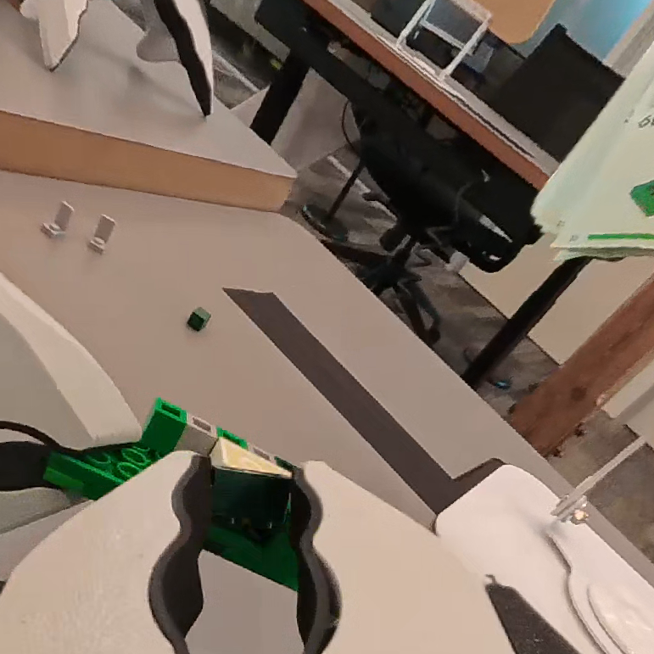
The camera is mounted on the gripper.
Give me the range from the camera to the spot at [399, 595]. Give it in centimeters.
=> The spot at [399, 595] sits about 8.7 centimeters away.
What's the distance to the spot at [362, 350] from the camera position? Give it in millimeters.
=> 484 millimeters or so.
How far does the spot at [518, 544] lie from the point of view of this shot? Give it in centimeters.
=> 37.4 centimeters, roughly.
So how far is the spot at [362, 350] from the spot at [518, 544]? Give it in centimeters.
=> About 17.1 centimeters.
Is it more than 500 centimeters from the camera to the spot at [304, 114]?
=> No
